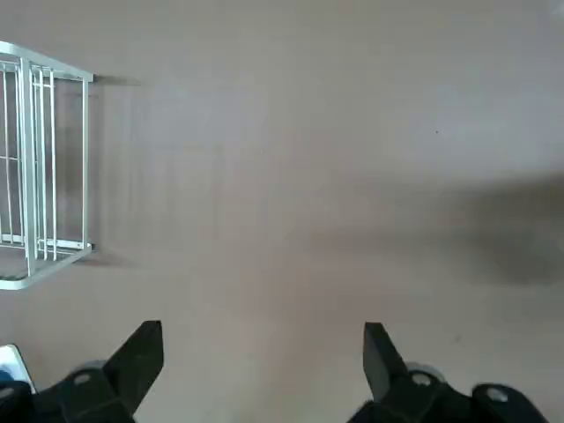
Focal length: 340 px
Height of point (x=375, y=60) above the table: 0.000 metres
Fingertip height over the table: 0.462 metres
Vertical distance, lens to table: 0.606 metres
